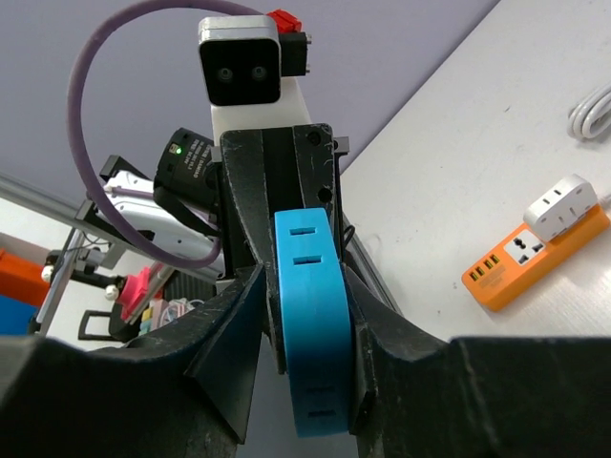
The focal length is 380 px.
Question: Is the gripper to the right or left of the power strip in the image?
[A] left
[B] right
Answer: A

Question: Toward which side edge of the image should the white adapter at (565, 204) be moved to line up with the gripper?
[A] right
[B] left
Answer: B

